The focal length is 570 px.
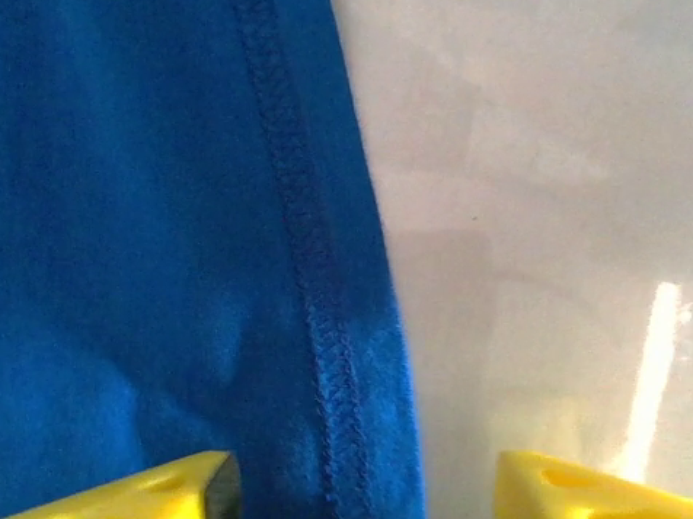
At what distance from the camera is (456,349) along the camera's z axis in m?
0.10

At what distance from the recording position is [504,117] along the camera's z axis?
0.347 feet

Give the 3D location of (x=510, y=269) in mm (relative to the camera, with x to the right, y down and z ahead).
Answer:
(30, 2, 104)

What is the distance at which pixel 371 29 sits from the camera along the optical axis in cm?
10.9

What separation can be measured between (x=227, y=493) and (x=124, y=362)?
3.5cm

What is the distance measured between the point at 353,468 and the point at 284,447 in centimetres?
1.3

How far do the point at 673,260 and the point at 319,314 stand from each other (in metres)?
0.07

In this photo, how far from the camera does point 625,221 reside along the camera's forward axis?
10.3cm

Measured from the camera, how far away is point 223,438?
0.10m

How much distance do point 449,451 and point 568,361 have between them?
0.03m

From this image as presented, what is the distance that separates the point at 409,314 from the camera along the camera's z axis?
106mm

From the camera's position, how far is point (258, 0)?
0.11 m

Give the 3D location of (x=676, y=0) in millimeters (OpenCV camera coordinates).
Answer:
(60, -48, 104)

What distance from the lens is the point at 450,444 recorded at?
0.341ft

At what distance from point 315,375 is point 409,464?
0.077 ft

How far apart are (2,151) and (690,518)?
0.420 ft

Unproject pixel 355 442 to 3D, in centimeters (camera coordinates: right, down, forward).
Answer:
(0.2, 3.3, 10.2)

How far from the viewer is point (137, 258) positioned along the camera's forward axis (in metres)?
0.11
